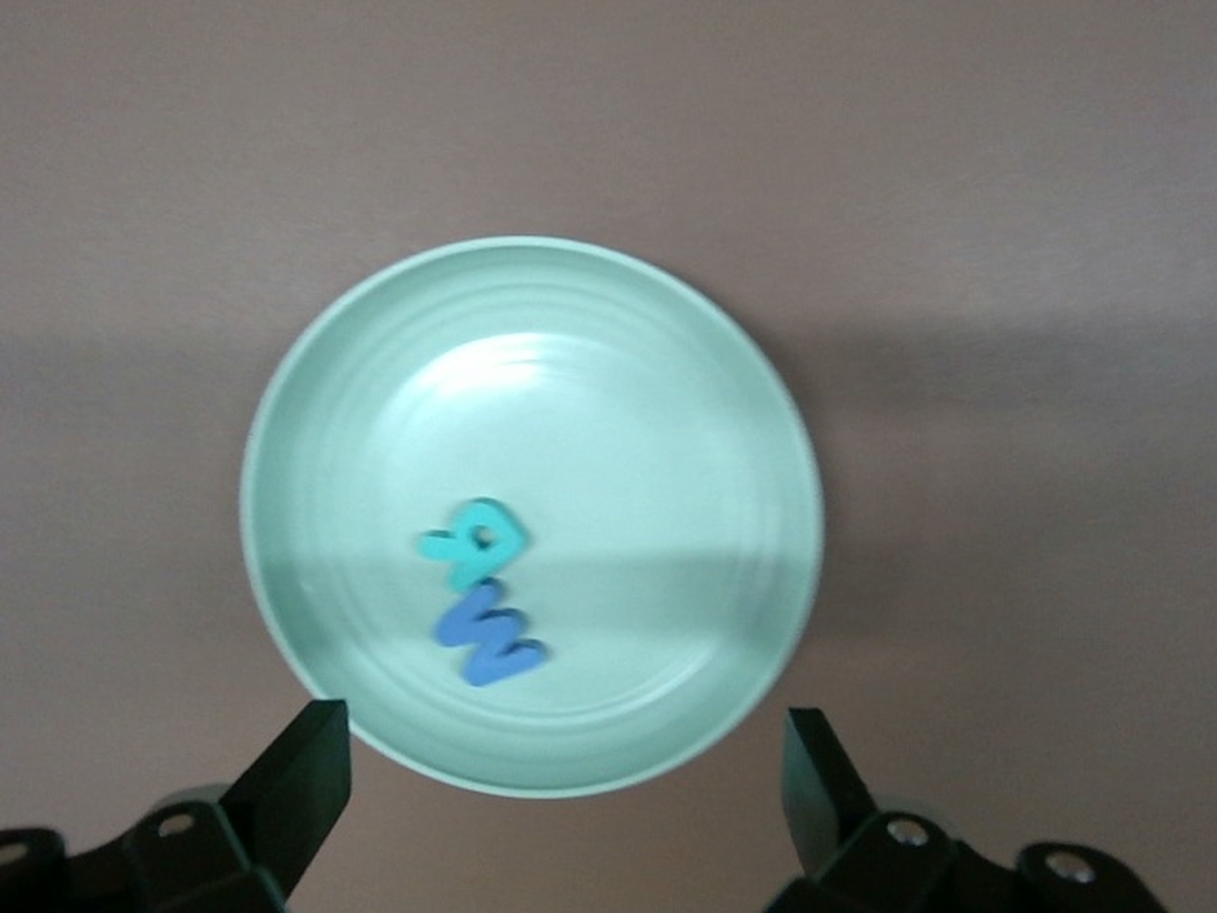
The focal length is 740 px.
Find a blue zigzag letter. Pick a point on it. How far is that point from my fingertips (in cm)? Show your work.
Where the fingertips would meet: pixel (568, 743), depth ~ 16.4 cm
Blue zigzag letter: pixel (483, 626), depth ~ 27.7 cm
Ahead = object depth - fingertip depth = 27.7 - 16.4 = 11.3 cm
Right of the fingertips ~ -3.9 cm
Down from the fingertips ~ -0.1 cm
Total distance = sqrt(ahead**2 + right**2 + down**2) = sqrt(11.3**2 + (-3.9)**2 + (-0.1)**2) = 12.0 cm
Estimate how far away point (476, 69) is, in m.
0.252
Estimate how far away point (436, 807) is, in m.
0.305
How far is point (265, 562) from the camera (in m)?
0.263
